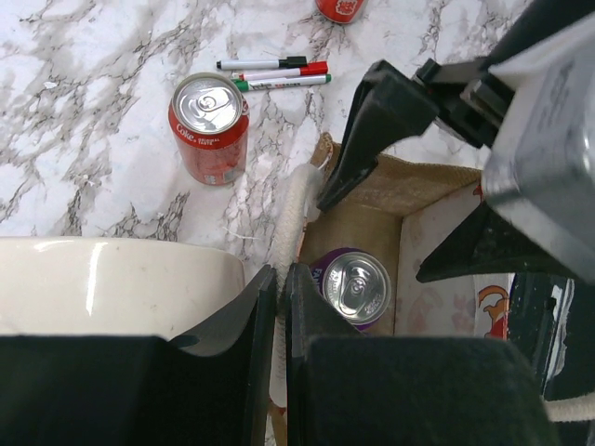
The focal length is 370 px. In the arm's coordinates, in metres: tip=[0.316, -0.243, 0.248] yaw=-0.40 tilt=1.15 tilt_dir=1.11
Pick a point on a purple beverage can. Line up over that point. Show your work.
Purple beverage can: at (351, 279)
Spot straight below the gripper: (258, 306)
Offset right in the image ≈ 0.064 m
Offset up in the image ≈ 0.014 m
Image right, in the arm's axes = (cos(yaw), sin(yaw)) = (cos(-0.40), sin(-0.40)) = (0.921, -0.389)
Image up, in the arm's axes = (-sin(yaw), cos(yaw)) = (0.389, 0.921)
Move = offset right × image right + offset up × image up = 0.064 × (0.921, -0.389) + 0.014 × (0.389, 0.921) = (0.064, -0.012) m
Target = tip + move = (0.316, -0.243) + (0.064, -0.012) = (0.380, -0.255) m
Length of the move = √(0.064² + (-0.012)²) = 0.065 m
Already lined up (within 0.02 m)? 0.065 ≥ 0.02, so no
